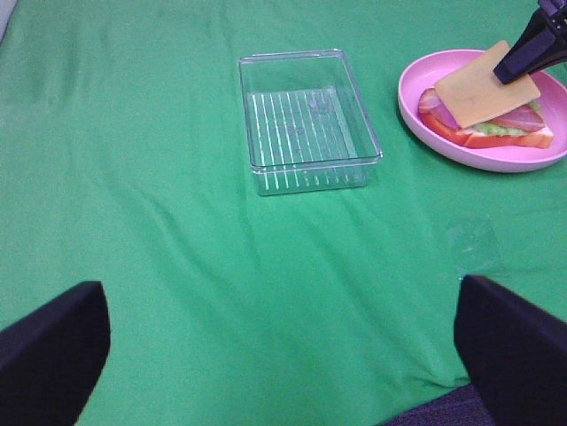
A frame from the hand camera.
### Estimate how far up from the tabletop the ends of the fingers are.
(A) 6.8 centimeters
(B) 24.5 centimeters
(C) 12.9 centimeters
B

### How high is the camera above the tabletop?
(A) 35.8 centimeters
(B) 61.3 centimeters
A

